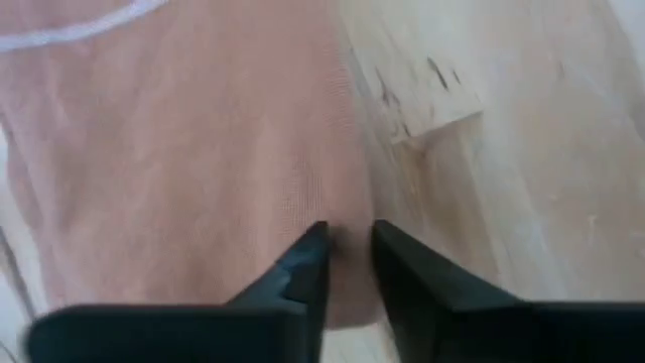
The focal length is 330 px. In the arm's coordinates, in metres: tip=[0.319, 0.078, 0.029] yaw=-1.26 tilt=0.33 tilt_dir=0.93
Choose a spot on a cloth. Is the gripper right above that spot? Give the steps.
Cloth: at (175, 116)
Spot straight below the gripper: (363, 217)
Offset right in the image ≈ -0.088 m
Offset up in the image ≈ 0.044 m
Image right, in the arm's axes = (cos(yaw), sin(yaw)) = (cos(-1.26), sin(-1.26)) = (0.306, -0.952)
Image up, in the arm's axes = (-sin(yaw), cos(yaw)) = (0.952, 0.306)
Move = offset right × image right + offset up × image up = -0.088 × (0.306, -0.952) + 0.044 × (0.952, 0.306) = (0.015, 0.097) m
Target = tip + move = (0.319, 0.078) + (0.015, 0.097) = (0.334, 0.175) m
Length of the move = √(0.015² + 0.097²) = 0.098 m
Lined up (within 0.02 m)? 0.098 ≥ 0.02, so no
